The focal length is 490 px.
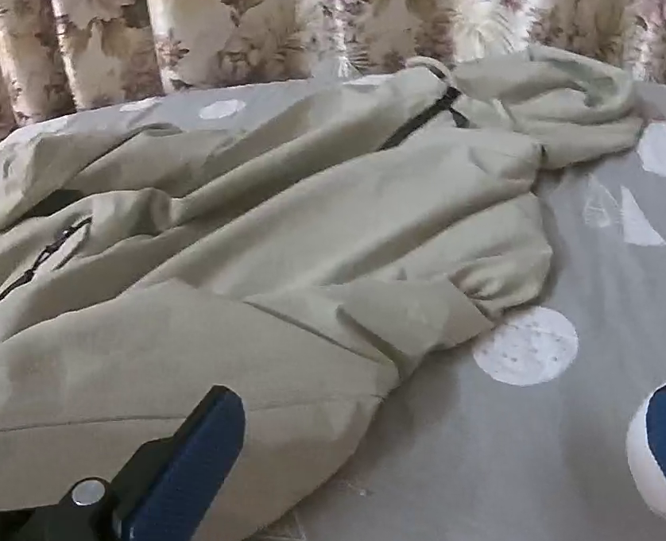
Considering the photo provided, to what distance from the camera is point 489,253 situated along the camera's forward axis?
28.1 cm

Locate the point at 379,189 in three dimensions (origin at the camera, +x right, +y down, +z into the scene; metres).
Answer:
(0.029, -0.052, 0.314)

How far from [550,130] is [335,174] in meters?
0.200

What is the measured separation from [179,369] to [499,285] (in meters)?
0.174

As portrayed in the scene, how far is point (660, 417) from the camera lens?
0.089 meters

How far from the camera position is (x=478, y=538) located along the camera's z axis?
0.177m

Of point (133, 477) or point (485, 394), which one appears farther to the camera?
point (485, 394)

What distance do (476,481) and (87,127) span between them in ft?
2.140

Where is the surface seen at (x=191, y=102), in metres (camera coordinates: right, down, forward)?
(-0.196, -0.216, 0.607)

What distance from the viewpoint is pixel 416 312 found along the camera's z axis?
23.4 cm

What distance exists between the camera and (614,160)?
1.252 feet

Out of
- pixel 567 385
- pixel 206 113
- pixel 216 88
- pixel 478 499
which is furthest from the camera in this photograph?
pixel 216 88

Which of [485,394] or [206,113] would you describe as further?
[206,113]

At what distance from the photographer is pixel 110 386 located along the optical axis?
190mm

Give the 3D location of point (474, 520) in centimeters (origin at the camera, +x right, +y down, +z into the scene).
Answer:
(5.5, 10.7, 18.3)

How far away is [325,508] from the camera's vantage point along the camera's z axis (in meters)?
0.200

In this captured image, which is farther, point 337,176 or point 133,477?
point 337,176

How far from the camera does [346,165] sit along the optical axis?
32.5cm

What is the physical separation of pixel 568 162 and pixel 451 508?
30.2cm

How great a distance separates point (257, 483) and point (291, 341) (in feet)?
0.205

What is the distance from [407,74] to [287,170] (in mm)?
172

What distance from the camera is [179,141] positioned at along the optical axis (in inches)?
14.49

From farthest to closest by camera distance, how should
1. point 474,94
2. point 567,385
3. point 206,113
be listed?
point 206,113
point 474,94
point 567,385
